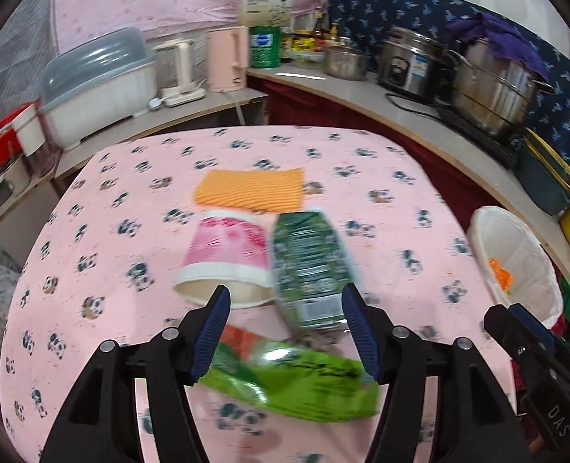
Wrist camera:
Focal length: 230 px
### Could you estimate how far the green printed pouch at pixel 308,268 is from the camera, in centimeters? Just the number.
17.8

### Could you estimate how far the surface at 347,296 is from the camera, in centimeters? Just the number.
10.7

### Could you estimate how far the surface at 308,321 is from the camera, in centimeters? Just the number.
14.3

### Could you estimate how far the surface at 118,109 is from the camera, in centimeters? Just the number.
48.7

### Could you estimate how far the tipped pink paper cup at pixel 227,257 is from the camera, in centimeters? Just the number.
17.9

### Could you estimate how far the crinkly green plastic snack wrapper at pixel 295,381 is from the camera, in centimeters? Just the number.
13.9

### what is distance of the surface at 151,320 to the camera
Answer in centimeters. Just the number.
17.7

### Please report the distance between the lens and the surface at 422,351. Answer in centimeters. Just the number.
6.2

